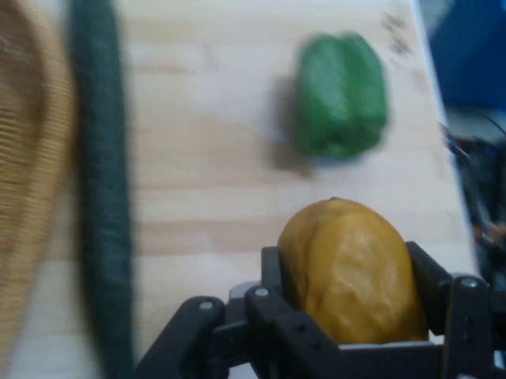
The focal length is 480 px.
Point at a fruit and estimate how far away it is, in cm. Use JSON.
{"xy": [352, 272], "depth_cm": 14.9}
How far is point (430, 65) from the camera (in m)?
0.412
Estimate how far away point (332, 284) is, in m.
0.146
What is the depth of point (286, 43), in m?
0.399
